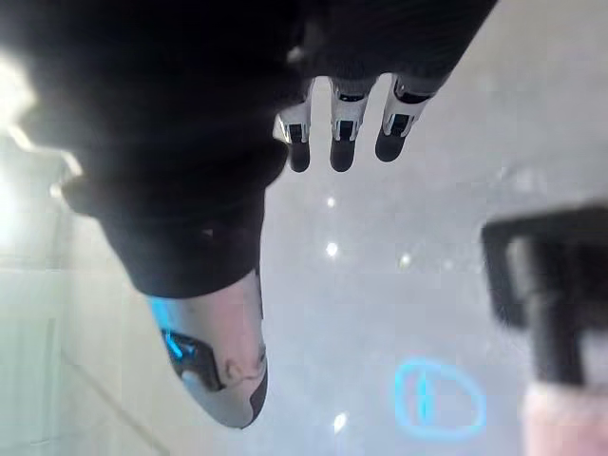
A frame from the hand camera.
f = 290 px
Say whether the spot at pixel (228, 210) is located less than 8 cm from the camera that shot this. Yes.
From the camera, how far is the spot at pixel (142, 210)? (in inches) 2.0 in.
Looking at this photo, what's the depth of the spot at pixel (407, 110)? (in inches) 5.1 in.
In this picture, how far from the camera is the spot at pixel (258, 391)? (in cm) 8.7 cm.
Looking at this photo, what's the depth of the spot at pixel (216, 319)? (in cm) 6.9 cm.
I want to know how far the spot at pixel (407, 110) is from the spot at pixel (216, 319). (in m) 0.120 m.
